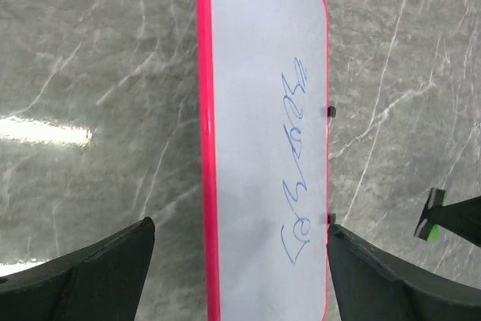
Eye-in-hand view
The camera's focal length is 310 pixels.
Input: Is the board seen at (261, 158) left or right of the robot hand?
(A) left
(B) right
Output: B
Input: Tell me the along-axis distance from the gripper's tips to the board seen at (261, 158).
(A) 7.1 cm
(B) 10.5 cm
Output: A
